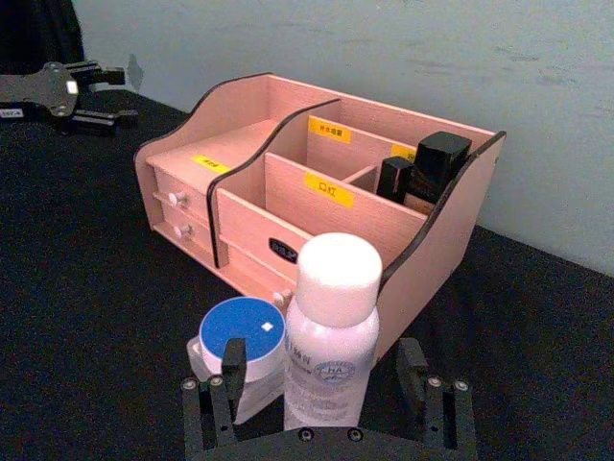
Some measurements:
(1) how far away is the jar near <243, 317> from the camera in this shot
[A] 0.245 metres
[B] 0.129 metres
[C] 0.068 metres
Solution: A
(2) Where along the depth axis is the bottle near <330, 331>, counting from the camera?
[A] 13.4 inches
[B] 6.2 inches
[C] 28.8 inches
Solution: B
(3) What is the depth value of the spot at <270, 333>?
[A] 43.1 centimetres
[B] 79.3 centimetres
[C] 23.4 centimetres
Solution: C
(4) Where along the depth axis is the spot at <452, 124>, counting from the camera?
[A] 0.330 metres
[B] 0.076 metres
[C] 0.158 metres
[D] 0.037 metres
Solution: A
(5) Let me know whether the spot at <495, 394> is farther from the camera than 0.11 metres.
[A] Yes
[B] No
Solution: A
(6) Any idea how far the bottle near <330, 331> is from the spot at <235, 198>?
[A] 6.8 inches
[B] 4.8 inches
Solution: A
